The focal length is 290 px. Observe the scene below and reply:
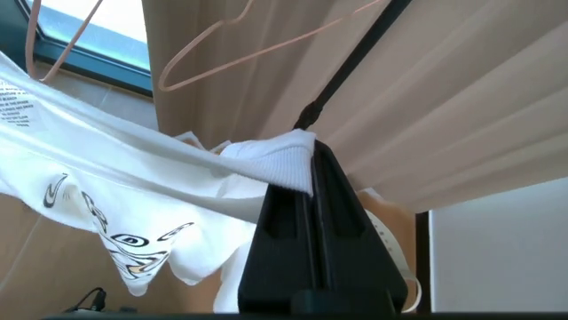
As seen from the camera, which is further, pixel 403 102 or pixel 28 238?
pixel 28 238

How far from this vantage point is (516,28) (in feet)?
1.853

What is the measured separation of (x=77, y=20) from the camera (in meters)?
1.137

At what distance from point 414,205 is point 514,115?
851mm

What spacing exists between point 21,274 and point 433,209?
177.3 cm

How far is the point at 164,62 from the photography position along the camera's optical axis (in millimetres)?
863

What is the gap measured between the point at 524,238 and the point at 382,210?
0.629 meters

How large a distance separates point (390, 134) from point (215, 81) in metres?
0.598

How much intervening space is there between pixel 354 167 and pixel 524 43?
2.484 feet

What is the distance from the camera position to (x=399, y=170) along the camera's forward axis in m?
1.206

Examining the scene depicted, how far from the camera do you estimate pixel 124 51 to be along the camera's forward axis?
1238mm

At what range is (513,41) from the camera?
1.921ft

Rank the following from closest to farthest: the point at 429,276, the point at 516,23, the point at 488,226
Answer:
the point at 516,23
the point at 488,226
the point at 429,276

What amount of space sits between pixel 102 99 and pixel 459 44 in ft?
4.417

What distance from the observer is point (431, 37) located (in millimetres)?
620

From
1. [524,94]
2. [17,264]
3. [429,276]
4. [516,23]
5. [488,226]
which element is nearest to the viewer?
[516,23]

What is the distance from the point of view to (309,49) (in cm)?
72.0

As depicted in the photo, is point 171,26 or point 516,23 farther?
point 171,26

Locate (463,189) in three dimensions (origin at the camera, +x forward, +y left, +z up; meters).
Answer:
(1.262, -0.805, -0.139)

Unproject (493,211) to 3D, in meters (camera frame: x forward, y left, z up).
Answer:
(1.185, -0.883, -0.220)

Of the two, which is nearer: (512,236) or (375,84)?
(375,84)

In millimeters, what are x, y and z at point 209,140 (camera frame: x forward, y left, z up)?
(1258, 310, 79)

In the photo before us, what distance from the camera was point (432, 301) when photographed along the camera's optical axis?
1.345 metres
